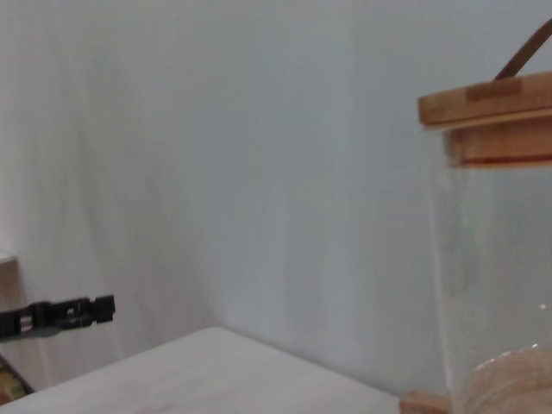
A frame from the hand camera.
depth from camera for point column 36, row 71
1133 millimeters
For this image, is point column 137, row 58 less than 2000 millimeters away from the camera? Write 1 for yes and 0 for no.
1
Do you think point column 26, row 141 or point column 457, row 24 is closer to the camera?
Point column 457, row 24
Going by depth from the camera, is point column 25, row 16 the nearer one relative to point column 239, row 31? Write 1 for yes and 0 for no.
0
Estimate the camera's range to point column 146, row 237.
948 millimeters
